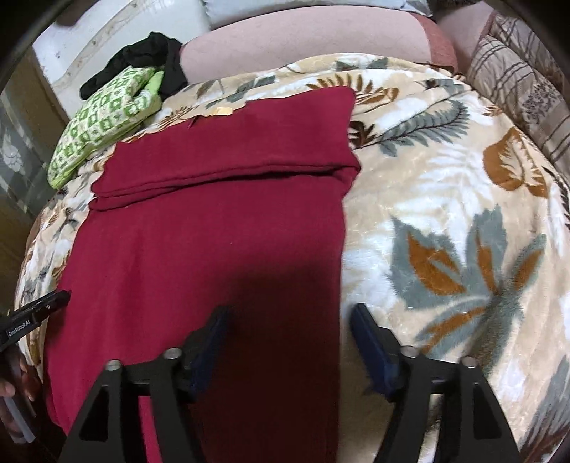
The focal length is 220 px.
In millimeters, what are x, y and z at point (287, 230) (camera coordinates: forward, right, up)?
(143, 1, 14)

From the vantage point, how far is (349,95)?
192mm

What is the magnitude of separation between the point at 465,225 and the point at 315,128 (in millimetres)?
151

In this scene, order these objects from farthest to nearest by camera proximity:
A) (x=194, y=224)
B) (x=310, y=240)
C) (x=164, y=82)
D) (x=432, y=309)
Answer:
(x=164, y=82) > (x=194, y=224) > (x=310, y=240) > (x=432, y=309)

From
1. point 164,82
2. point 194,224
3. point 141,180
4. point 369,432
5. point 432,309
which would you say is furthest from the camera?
point 164,82

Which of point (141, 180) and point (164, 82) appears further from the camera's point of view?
point (164, 82)

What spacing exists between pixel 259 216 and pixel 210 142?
135 millimetres

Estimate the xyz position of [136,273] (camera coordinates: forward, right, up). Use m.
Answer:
(0.150, -0.124, -0.018)

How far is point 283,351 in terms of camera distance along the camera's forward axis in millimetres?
105

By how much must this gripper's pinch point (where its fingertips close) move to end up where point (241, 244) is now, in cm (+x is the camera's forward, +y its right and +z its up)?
(1.6, -3.1, 4.2)

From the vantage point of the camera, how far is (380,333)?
0.084 metres

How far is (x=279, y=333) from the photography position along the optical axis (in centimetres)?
11.0

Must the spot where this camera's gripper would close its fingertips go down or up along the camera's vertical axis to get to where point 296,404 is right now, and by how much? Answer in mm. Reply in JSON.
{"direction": "down", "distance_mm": 37}

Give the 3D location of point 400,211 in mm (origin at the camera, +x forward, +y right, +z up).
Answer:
(137, 80, 28)

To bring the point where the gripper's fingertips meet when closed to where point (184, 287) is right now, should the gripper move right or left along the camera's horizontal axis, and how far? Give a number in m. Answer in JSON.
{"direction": "left", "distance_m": 0.070}

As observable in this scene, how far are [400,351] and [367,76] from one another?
404 mm

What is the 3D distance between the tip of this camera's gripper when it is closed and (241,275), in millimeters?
37

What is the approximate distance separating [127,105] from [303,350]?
1.984 feet

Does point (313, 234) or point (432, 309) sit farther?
point (313, 234)

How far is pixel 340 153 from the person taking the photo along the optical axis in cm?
15.3

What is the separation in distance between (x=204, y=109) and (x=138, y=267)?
1.096ft

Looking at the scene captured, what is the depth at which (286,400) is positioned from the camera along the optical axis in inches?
3.50

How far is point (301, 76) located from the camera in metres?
0.344

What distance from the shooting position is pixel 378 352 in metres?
0.075

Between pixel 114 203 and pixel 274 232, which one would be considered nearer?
pixel 274 232

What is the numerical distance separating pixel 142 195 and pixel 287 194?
176 millimetres

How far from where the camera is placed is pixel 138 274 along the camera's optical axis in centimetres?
14.9
